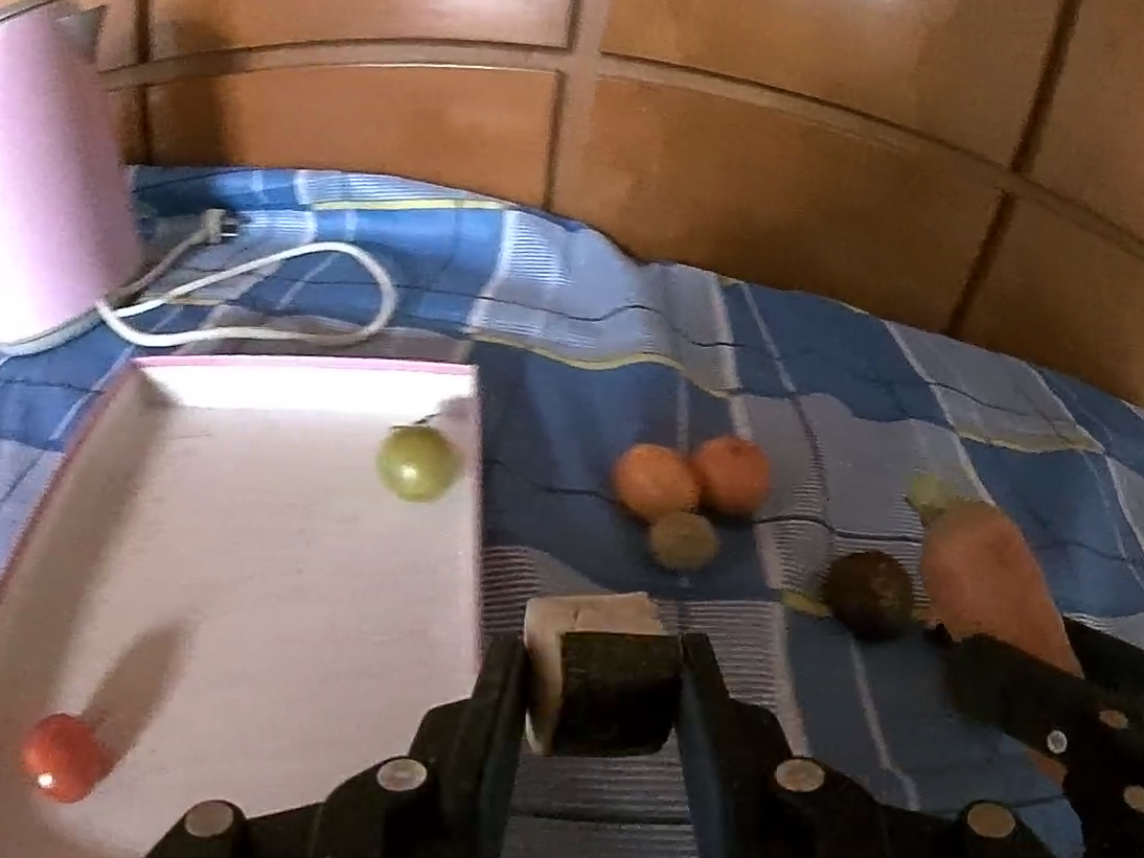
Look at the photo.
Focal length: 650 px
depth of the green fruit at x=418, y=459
25.8 cm.
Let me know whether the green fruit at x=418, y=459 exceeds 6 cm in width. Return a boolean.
False
